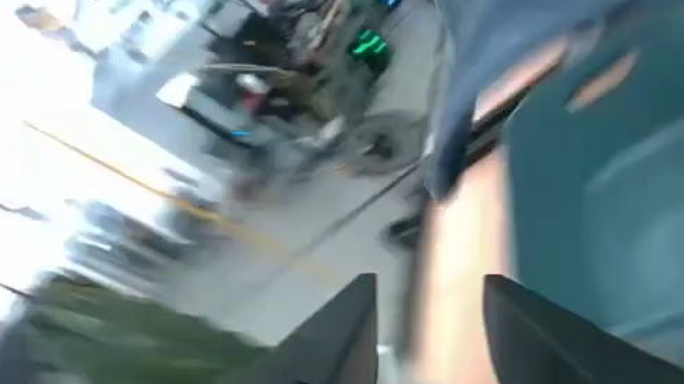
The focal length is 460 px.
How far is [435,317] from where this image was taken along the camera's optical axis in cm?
56.7

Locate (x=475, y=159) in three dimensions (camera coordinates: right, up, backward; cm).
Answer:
(21.0, 5.1, -70.6)

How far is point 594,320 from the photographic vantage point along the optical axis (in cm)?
34.1

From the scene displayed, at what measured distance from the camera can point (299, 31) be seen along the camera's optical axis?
18.469 feet

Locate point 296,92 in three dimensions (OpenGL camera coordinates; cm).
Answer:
(-49.6, 110.7, -518.3)

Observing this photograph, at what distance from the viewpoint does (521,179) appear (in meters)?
0.41

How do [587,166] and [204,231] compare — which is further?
[204,231]

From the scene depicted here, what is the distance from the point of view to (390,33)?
19.510ft

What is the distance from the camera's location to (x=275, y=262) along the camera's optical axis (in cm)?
466.5

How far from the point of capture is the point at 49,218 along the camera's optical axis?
5088 millimetres

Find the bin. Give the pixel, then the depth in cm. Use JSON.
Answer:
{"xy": [660, 192], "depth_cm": 38.8}

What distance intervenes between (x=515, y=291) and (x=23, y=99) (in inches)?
222.76

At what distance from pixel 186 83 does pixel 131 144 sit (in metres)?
0.96

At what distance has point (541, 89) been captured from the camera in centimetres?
43.3

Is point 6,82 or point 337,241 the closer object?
point 337,241

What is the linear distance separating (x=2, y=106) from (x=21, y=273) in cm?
168.8

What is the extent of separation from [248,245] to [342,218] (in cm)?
192.5

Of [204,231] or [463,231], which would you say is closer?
[463,231]
